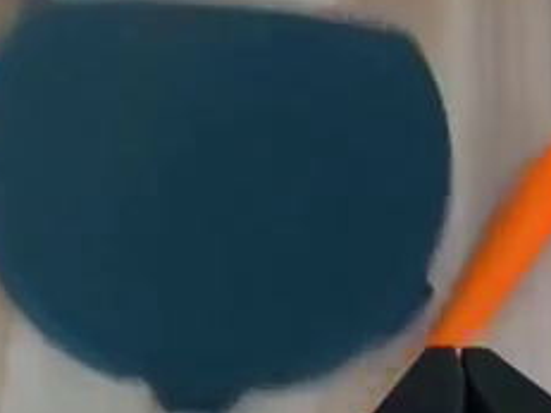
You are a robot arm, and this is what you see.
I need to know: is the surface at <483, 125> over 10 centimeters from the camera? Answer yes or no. yes
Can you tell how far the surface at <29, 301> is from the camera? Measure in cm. Its depth is about 22.3 centimeters.
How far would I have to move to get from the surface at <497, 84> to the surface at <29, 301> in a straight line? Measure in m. 0.159 meters
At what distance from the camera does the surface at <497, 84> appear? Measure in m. The camera is 0.252 meters from the surface at <497, 84>.
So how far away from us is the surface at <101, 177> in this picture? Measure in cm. The depth is 21.9 centimeters.
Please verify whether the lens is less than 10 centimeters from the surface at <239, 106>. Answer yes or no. no
